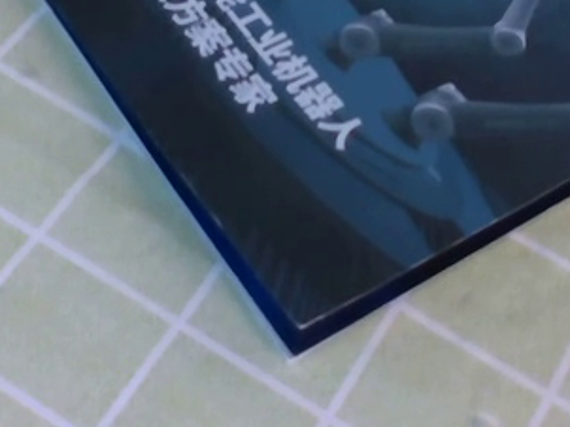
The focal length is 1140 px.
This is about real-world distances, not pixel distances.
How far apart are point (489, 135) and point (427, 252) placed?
0.048 metres

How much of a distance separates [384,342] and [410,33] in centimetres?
10.7

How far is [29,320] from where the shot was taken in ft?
1.067

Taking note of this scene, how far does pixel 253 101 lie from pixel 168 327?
3.03 inches

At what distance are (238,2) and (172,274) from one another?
0.317ft

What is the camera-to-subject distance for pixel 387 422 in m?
0.323

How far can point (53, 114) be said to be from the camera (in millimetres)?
354

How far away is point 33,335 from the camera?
32.3 centimetres

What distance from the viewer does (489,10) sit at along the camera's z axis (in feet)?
1.259

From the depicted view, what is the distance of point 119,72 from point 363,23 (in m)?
0.082

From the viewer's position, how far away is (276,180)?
345 millimetres

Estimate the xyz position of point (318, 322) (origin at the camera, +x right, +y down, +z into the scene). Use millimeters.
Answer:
(9, 31, 326)

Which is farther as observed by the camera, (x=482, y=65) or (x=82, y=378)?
(x=482, y=65)

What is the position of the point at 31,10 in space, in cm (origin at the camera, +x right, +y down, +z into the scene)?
(-8.2, -6.6, 37.0)

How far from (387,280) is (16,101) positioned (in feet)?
0.418

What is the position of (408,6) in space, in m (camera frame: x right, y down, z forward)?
(0.041, -0.069, 0.380)

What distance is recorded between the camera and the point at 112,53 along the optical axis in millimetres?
360

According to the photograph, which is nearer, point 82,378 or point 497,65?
point 82,378

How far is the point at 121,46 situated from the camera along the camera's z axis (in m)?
0.361

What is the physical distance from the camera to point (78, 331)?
32.5cm
